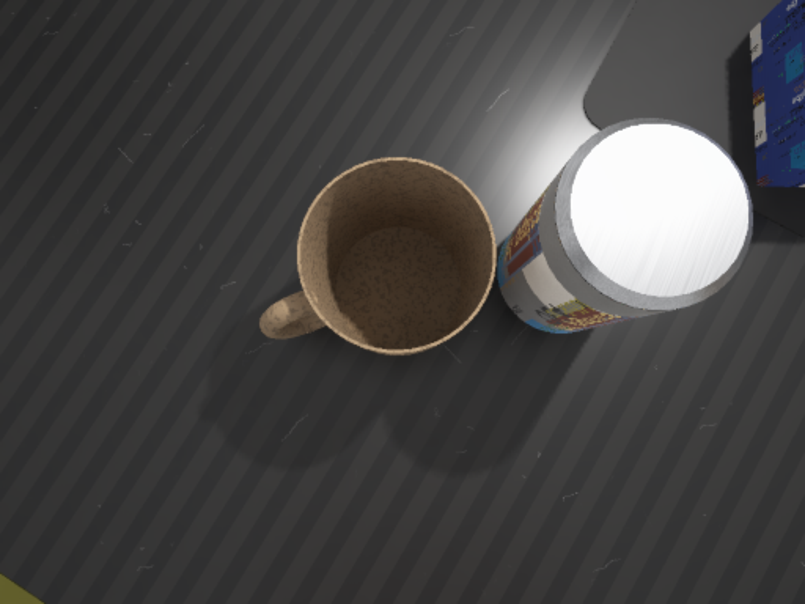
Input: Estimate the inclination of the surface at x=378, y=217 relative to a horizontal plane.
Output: 87 deg.
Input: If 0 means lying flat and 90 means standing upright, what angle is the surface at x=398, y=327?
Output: 0 deg.
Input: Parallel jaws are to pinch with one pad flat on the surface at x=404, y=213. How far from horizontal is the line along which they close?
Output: 3 deg.
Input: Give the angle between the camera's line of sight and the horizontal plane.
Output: 83 deg.
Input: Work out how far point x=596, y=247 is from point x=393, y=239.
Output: 0.141 meters.
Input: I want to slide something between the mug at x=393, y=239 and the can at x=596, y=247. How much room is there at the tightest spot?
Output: 0.016 meters.
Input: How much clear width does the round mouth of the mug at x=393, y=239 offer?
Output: 0.073 meters.
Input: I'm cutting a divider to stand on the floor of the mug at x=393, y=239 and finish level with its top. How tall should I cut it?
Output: 0.091 meters.
